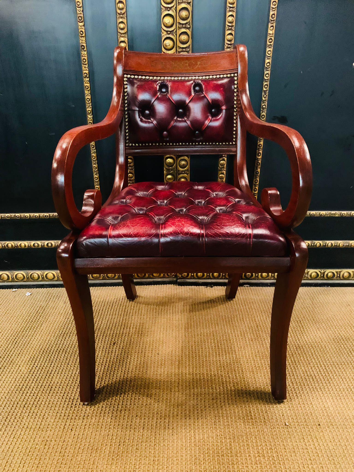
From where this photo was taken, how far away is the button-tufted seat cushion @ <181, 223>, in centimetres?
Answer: 86.8 cm
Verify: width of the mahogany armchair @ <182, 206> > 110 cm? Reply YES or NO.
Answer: NO
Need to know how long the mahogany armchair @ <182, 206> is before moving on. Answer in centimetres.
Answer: 91.5 cm
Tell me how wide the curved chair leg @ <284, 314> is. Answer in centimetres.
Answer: 4.6 cm
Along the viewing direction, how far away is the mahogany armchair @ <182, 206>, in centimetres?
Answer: 101.5 cm
